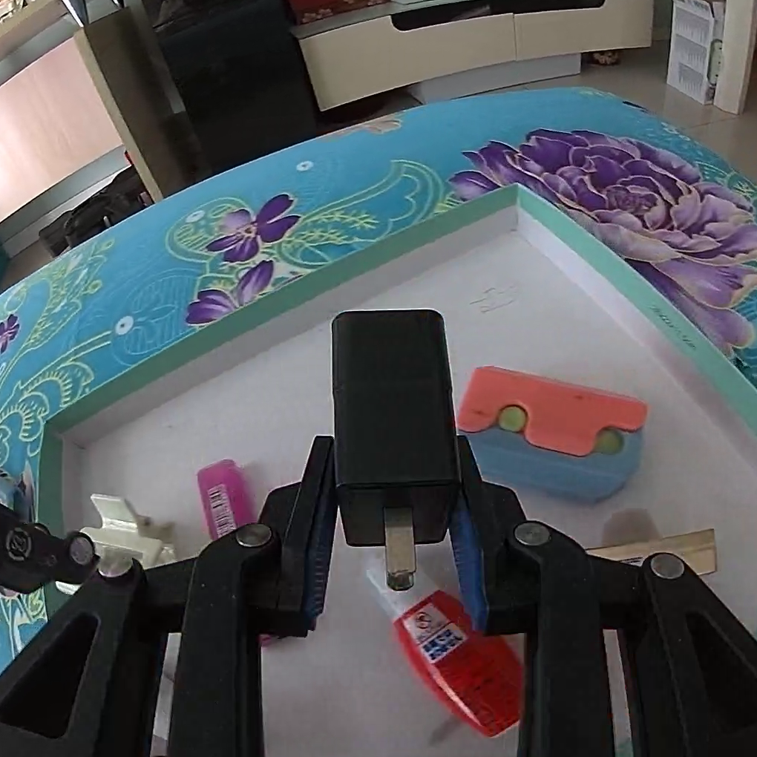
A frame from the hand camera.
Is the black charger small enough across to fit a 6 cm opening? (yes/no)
Yes

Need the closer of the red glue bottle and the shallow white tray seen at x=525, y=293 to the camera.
red glue bottle

